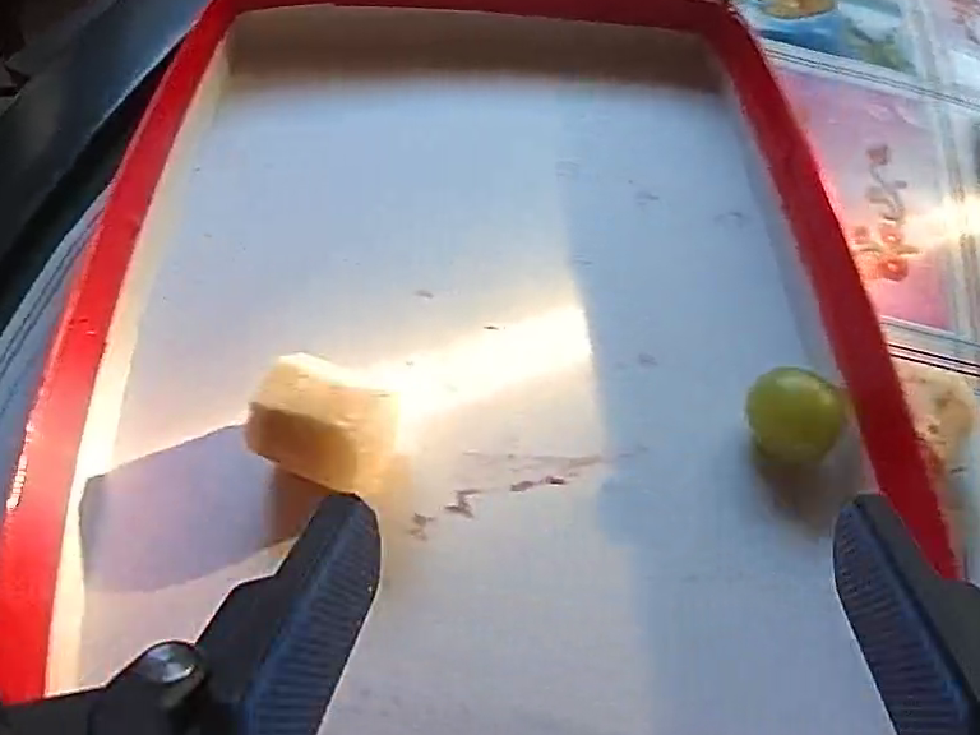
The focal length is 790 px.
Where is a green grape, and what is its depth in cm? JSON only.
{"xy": [795, 416], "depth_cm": 18.1}
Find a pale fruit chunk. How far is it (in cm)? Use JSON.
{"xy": [320, 423], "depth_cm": 15.5}
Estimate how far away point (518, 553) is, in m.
0.168
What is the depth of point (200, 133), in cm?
23.6
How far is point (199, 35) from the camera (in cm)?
23.6
